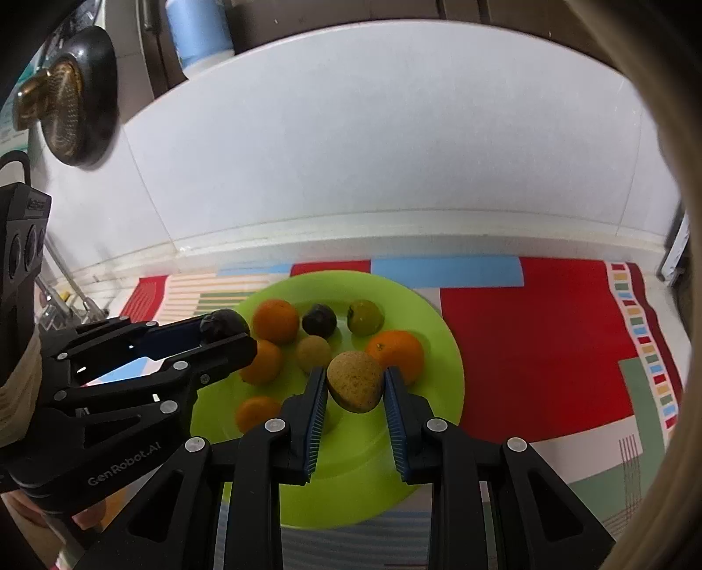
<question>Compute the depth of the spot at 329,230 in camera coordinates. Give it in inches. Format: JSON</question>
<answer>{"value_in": 10.7}</answer>
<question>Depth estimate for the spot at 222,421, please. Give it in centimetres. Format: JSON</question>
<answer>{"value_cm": 17.5}</answer>
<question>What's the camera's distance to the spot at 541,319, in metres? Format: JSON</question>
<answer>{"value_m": 0.202}</answer>
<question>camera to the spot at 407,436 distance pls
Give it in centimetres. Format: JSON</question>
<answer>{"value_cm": 7.2}</answer>
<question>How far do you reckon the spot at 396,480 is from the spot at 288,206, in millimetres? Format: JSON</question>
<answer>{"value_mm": 259}</answer>
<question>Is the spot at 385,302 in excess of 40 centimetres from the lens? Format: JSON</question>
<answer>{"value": false}</answer>
